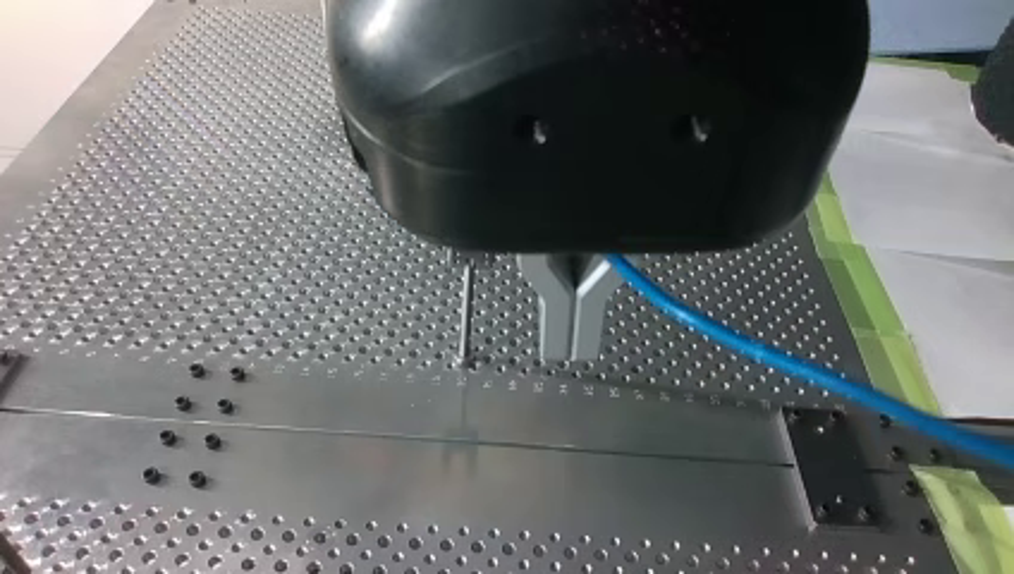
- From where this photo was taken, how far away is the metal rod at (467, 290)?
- I'd estimate 20.6 in.
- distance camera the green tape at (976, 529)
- Estimated at 19.9 in.
